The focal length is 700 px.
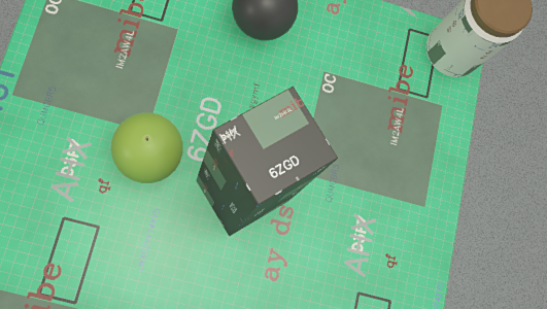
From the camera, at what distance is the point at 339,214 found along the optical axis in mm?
755

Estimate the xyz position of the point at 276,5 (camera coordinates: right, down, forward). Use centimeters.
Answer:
(0.3, -15.5, 72.4)

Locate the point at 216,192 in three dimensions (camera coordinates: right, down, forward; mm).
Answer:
(-54, 36, 661)

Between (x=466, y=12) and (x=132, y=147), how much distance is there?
1.194ft

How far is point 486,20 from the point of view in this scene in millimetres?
692

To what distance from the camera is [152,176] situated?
68.3 centimetres

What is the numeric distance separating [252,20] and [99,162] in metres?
0.219

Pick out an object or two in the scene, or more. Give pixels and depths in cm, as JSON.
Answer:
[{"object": "ball", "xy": [265, 6], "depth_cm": 72.2}, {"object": "box", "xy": [262, 160], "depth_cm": 54.1}, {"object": "jar", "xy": [479, 27], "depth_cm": 70.7}]

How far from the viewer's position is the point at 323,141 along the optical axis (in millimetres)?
553

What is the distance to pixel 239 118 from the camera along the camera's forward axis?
54.5 cm

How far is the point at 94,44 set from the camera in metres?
0.752

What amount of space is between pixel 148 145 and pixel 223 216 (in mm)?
104

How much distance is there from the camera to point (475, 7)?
69.7 centimetres

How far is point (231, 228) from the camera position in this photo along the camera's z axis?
0.690 meters
